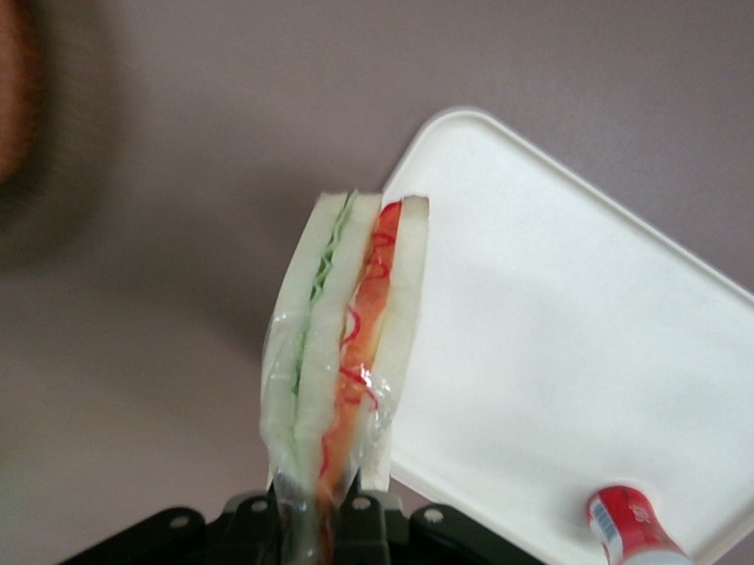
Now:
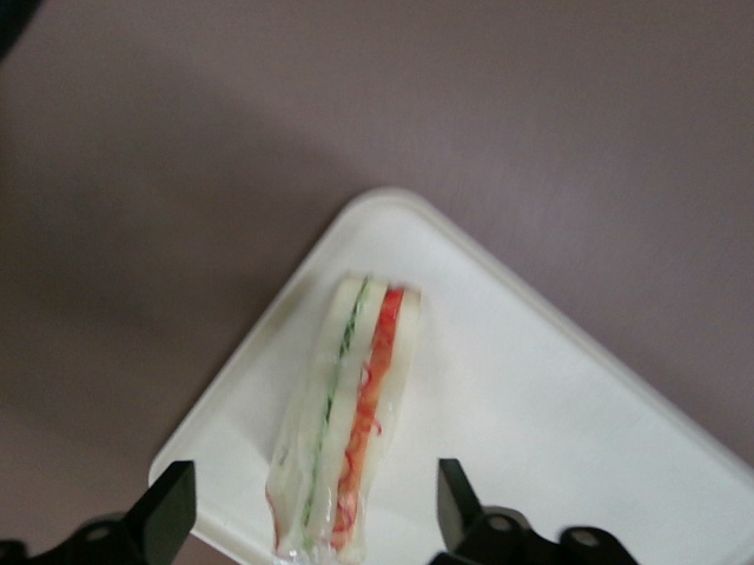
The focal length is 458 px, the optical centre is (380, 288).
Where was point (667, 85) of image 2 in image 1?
out of view
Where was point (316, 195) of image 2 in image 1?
[397, 121]
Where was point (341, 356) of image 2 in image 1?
moved
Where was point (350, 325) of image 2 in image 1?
moved
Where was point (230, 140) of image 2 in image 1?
[323, 83]
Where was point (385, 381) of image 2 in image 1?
moved
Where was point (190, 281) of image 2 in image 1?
[299, 206]
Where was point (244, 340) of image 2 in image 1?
hidden
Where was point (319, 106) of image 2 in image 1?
[394, 43]
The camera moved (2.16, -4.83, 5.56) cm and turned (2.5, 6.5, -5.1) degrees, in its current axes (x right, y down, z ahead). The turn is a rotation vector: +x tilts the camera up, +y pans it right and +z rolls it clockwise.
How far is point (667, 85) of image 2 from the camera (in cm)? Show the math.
Same point in image 1: out of view, so can't triangulate
Depth by eye ≈ 24.5 cm
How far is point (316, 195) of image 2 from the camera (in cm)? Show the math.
Same point in image 1: (397, 121)
Lens distortion: small
Without the rotation = (397, 121) rotated by (-2.5, -6.5, 5.1) degrees = (359, 143)
Parallax in y = 143 - 195 = -52 px
Pixels from centre = 143 - 288 = -145 px
Depth = (focal length · move down - pixels from centre · move ahead) / parallax = (458 · (-4.83) - (-145) · 5.56) / (-52) = (-2212.14 - (-806.2)) / (-52) = -1405.94 / (-52) = 27.0 cm
